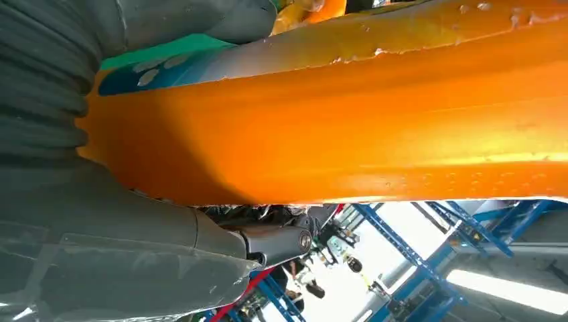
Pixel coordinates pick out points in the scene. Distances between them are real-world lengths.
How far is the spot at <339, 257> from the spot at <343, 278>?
0.38 m
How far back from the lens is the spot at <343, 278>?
4.21 m
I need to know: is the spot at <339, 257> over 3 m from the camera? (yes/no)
yes
